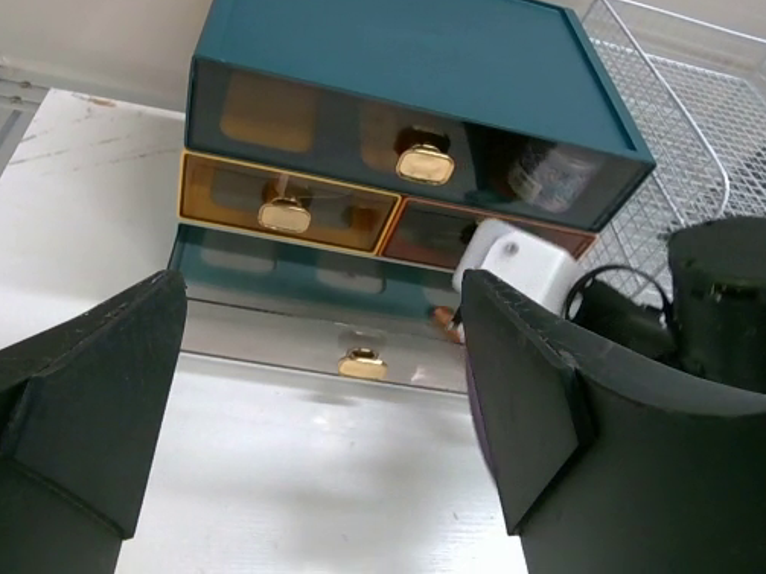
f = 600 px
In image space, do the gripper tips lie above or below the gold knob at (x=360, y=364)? above
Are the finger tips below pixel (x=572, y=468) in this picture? no
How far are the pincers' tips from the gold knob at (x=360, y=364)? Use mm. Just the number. 327
